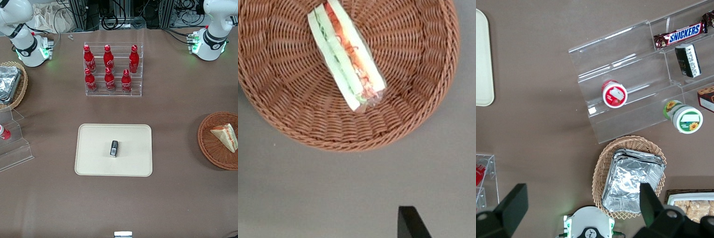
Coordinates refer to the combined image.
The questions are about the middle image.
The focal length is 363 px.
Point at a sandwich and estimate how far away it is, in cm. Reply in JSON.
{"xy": [345, 54], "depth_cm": 42.6}
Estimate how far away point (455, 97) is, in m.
0.538
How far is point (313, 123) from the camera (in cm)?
52.0
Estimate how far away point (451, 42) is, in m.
0.456
